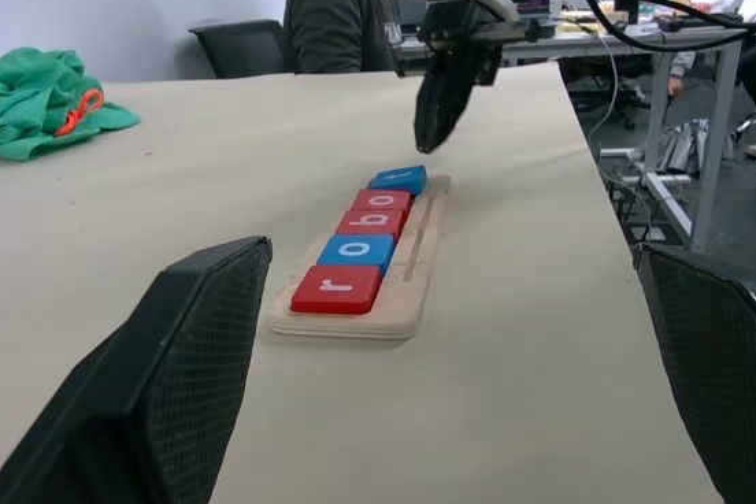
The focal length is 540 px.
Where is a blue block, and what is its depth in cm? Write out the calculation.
Position in the image: (410, 180)
Edge pixels: (371, 181), (426, 181)
Apparent size = 426 - 371 = 55 px
Physical size ≈ 3.3 cm
Depth = focal length · physical size / apparent size = 540 · 3.3 / 55 = 32.4 cm
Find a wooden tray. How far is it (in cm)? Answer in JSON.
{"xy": [395, 317], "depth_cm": 19.7}
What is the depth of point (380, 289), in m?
0.21
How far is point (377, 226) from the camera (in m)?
0.26
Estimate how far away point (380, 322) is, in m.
0.20
